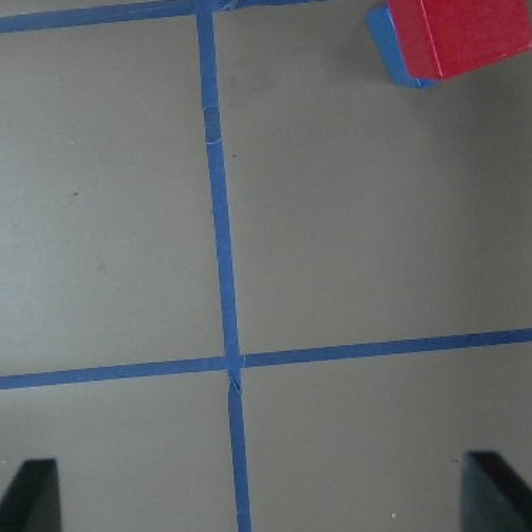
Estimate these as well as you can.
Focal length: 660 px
<question>Which horizontal and vertical shift centers the end effector on the red block near (462, 12) (mm)? Roughly is fine. Answer in JSON. Positive means right and down.</question>
<answer>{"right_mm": 112, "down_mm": -145}</answer>
<question>Is the blue block near (387, 44) within a radius of 200 mm around the gripper fingertips? Answer in JSON.</question>
<answer>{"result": false}</answer>
<question>Along the gripper's pointing direction, would the red block near (462, 12) lie beyond a 100 mm advance? Answer in JSON.</question>
<answer>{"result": true}</answer>
